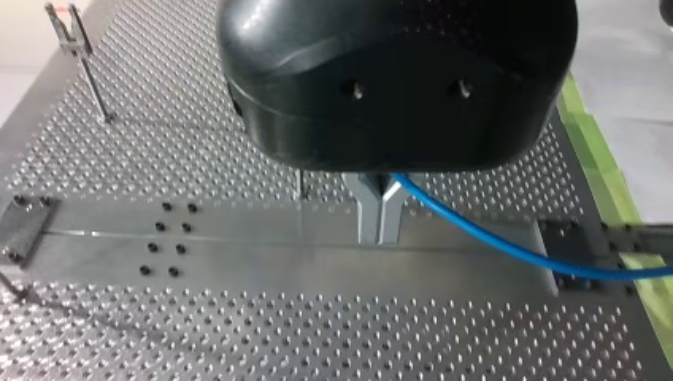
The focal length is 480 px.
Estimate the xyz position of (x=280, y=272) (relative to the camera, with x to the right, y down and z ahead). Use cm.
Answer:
(-6.6, 7.8, 52.9)

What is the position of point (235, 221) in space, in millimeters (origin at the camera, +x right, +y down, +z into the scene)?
(-124, 24, 572)

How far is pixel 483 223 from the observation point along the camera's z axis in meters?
0.586

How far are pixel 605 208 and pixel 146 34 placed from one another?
751 millimetres

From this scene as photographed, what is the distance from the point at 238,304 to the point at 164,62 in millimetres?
455

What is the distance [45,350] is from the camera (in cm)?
46.2

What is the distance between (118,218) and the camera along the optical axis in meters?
0.566

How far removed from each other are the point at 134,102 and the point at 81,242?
0.814 feet

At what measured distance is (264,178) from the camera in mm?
618

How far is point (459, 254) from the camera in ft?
1.819

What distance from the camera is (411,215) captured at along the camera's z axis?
1.937 ft

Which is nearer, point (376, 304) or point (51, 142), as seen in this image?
point (376, 304)

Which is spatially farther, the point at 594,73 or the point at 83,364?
the point at 594,73

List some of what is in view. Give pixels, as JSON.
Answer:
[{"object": "blue cable", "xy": [488, 240]}]

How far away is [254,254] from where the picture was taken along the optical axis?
0.542 meters

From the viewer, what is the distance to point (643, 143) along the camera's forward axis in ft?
2.286

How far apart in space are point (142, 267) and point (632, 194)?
1.998 feet
